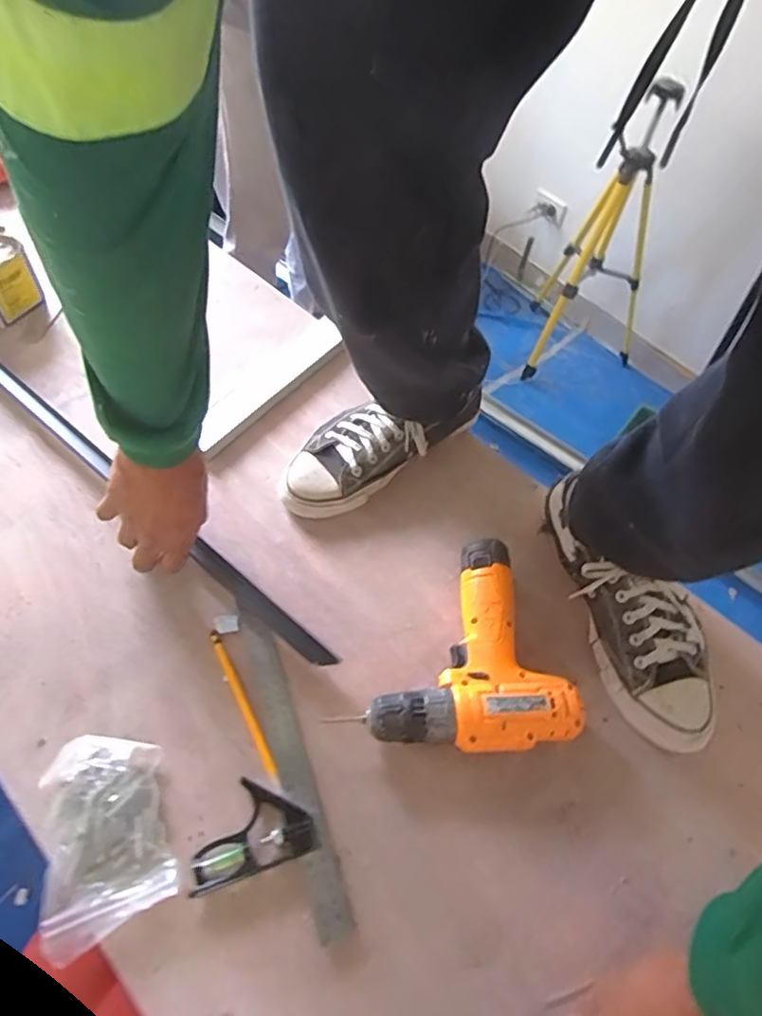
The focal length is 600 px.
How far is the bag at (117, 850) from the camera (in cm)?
46.4
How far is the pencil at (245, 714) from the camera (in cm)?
53.8
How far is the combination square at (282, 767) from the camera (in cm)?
50.1
